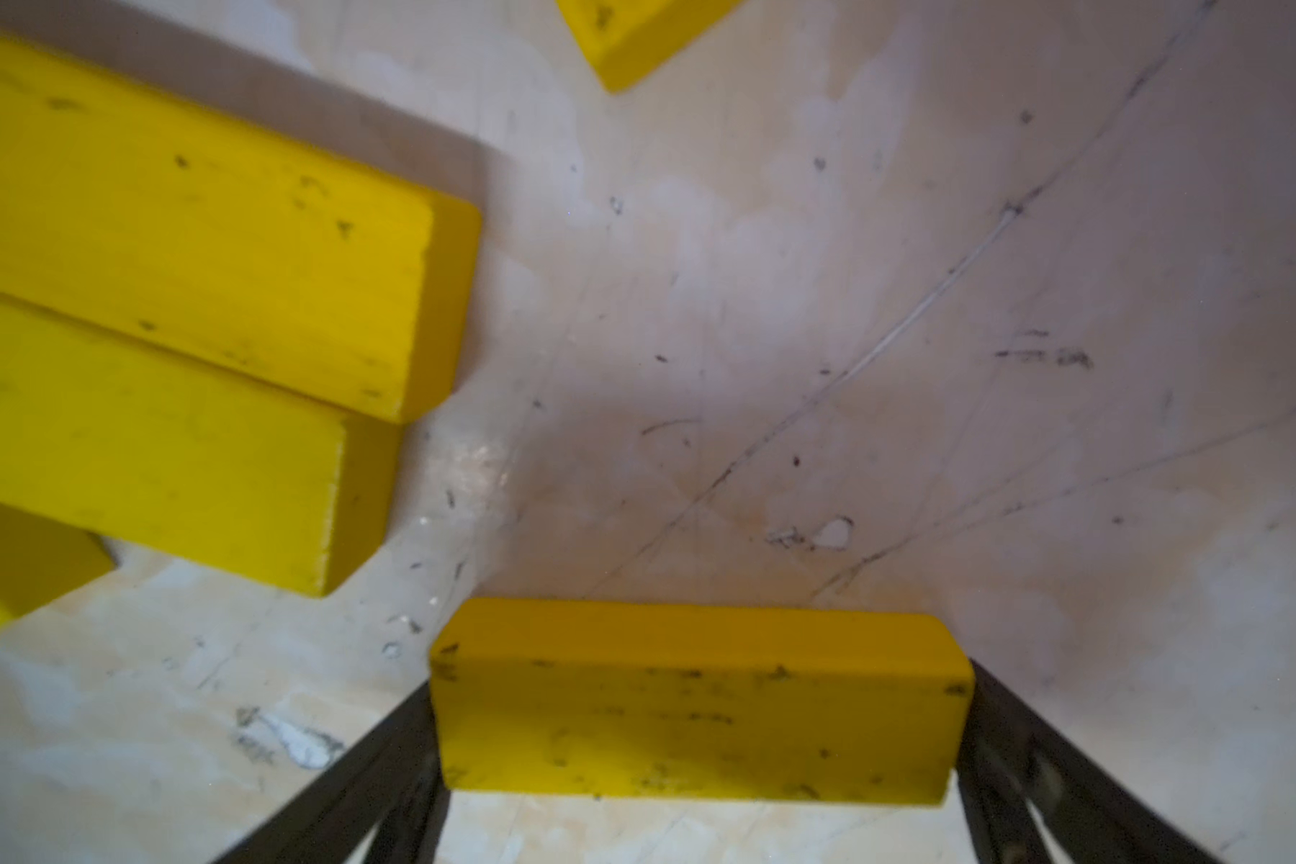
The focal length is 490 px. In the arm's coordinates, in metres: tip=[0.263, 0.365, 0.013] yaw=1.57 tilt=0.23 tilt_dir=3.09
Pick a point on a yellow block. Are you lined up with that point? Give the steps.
Yellow block: pixel (696, 721)
Where the gripper would land: (693, 704)
Gap right in the image ≈ 0.000 m
Gap up in the image ≈ 0.008 m (as if seen from straight overhead; perspective puts the point's pixel below the landing spot)
Image right, in the arm's axes = (cos(yaw), sin(yaw)) = (cos(1.57), sin(1.57)) = (0.001, 1.000)
Image up, in the arm's axes = (-sin(yaw), cos(yaw)) = (-1.000, 0.001)
Move = gap right * image right + gap up * image up = 0.000 * (0.001, 1.000) + 0.008 * (-1.000, 0.001) = (-0.008, 0.000) m
New position = tip + move = (0.263, 0.365) + (-0.008, 0.000) = (0.255, 0.365) m
Length of the move = sqrt((-0.008)^2 + 0.000^2) = 0.008 m
Lined up (within 0.02 m)? 0.008 < 0.02, so yes
